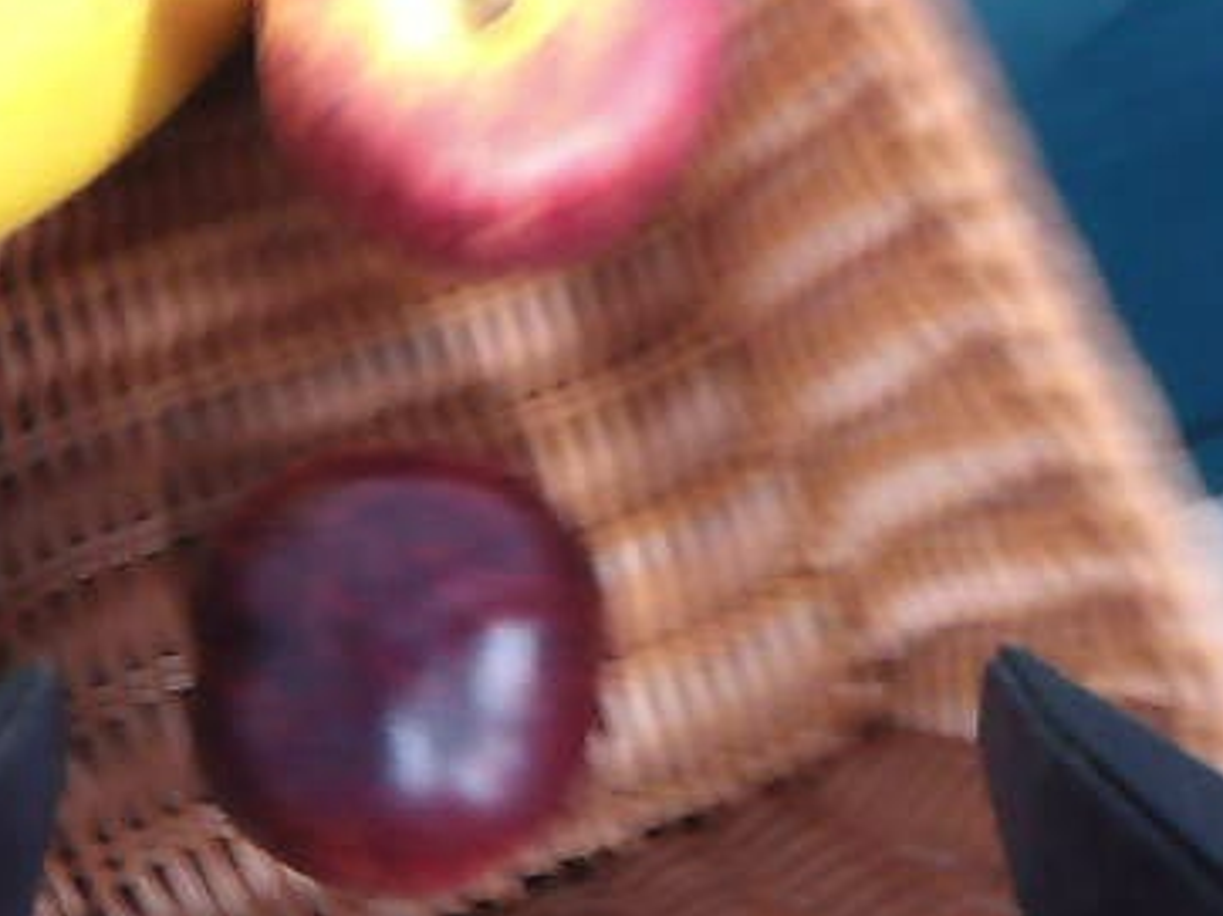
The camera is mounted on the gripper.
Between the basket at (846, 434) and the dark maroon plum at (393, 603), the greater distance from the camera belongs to the basket.
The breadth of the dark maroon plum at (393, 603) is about 5.2cm.
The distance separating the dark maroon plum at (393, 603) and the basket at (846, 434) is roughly 9.3cm.
